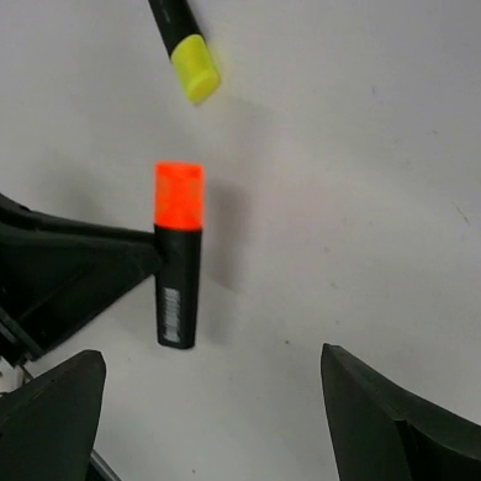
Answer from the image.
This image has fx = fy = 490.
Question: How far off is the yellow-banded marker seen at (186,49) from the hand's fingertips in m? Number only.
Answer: 0.230

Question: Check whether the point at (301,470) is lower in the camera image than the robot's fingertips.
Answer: yes

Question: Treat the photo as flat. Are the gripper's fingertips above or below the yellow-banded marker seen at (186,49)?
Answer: below

